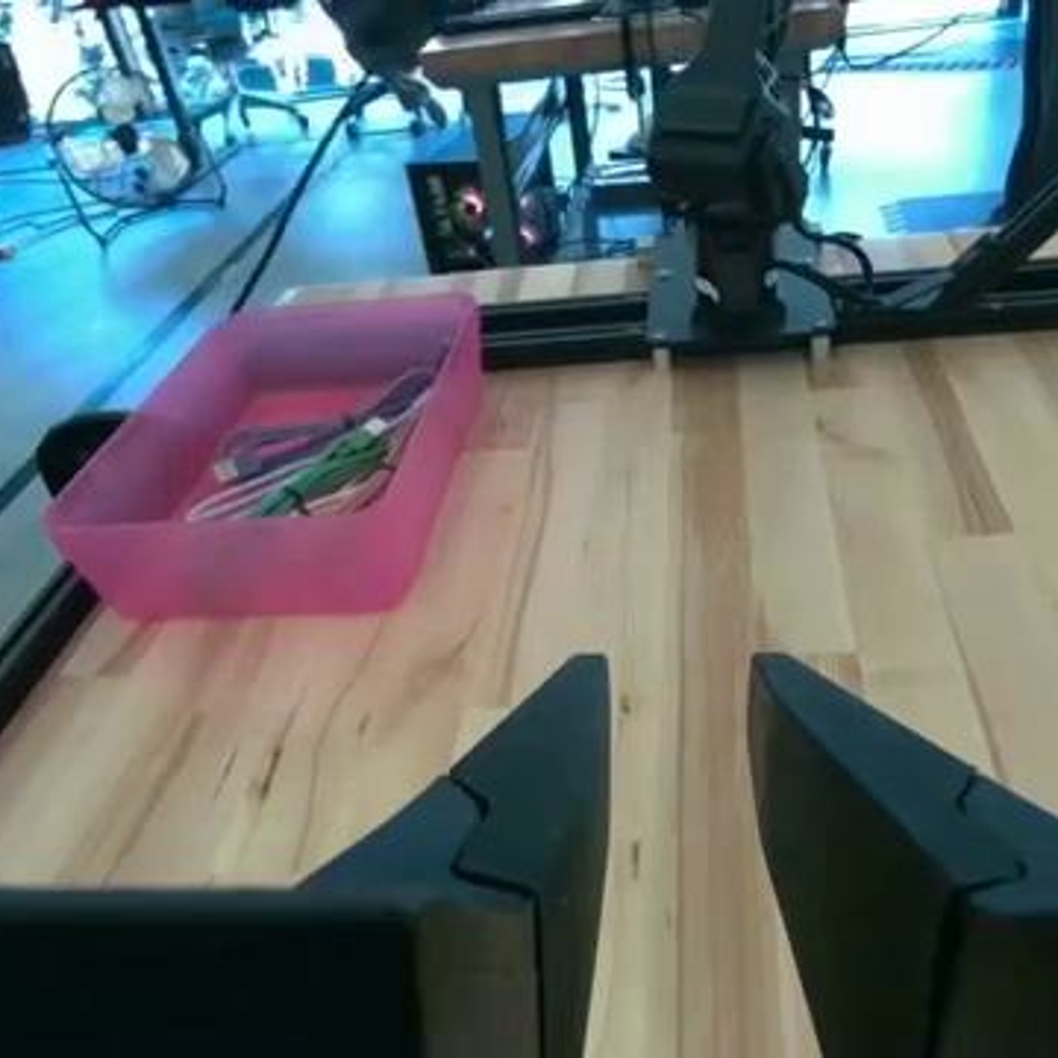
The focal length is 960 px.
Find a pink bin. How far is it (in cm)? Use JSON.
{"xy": [292, 362], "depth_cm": 69.1}
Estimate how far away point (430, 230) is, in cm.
260.2
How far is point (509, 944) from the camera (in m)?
0.050
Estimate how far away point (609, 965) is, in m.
0.327
